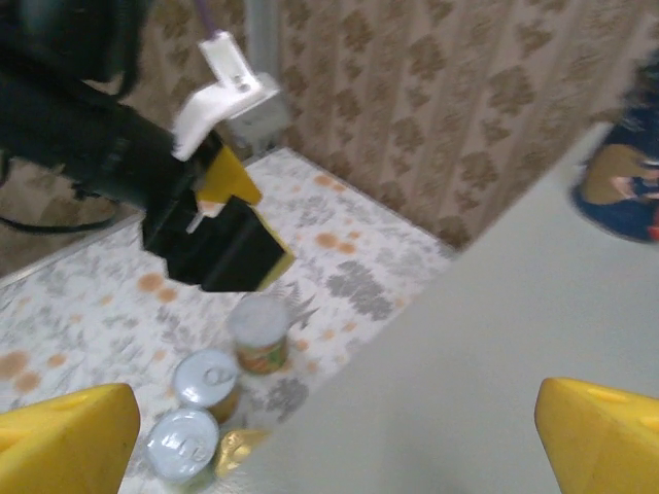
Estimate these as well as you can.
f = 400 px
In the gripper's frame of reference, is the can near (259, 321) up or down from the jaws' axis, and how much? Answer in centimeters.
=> 23.0 centimeters down
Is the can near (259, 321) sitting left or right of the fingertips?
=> left
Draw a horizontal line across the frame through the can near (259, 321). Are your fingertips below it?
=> yes
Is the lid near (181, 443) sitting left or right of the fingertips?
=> left
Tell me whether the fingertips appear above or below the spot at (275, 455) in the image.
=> above
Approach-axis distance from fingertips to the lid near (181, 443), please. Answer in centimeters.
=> ~22.7 centimeters
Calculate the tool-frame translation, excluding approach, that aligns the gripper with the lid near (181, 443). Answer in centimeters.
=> 16.0 centimeters left, 29.7 centimeters down
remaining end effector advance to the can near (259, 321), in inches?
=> ~13.9 inches
